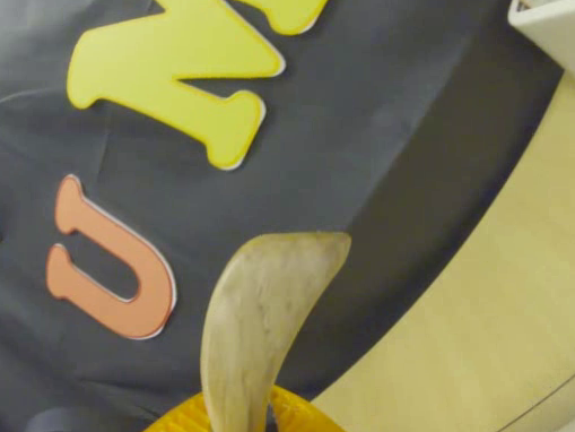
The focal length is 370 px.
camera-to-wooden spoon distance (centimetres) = 9.2
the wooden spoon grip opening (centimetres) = 2.4
